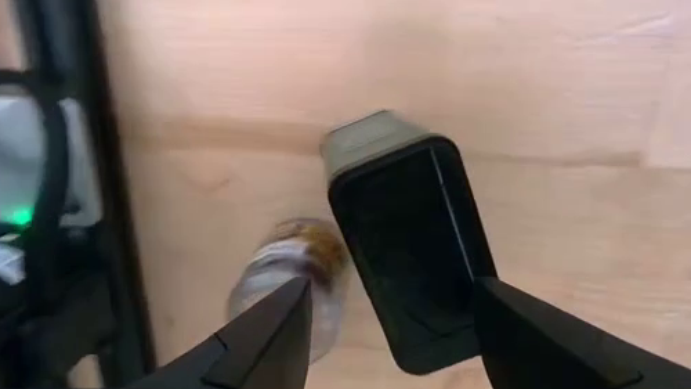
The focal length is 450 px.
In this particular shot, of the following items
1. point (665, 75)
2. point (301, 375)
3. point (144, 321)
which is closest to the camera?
point (301, 375)

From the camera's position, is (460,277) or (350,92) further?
(350,92)

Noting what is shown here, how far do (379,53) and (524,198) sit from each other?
8.1 cm

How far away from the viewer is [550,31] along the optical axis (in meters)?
0.160

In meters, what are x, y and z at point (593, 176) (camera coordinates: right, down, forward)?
(0.096, -0.007, 0.174)

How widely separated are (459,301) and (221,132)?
0.396 ft

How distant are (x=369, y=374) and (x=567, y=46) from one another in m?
0.166

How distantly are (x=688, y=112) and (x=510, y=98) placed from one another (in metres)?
0.064

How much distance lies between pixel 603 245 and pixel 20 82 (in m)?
0.231

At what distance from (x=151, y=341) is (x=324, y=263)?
11.8 centimetres

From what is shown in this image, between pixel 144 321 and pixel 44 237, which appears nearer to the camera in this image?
pixel 44 237

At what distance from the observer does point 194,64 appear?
17.8 cm

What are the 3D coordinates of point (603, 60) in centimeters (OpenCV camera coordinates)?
(9.1, -4.7, 16.0)

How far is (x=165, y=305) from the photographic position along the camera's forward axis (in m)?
0.218

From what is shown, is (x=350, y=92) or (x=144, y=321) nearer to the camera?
(x=350, y=92)

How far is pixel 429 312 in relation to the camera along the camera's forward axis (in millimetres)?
113

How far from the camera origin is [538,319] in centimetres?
7.6

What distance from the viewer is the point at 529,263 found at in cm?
18.8

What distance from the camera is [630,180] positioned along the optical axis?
0.173m

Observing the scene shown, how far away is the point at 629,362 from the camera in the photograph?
0.061 metres

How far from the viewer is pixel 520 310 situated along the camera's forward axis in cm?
7.9

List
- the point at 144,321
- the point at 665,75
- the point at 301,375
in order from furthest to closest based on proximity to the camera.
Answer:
the point at 144,321
the point at 665,75
the point at 301,375

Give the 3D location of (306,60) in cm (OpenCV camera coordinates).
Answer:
(-1.5, -5.1, 17.3)
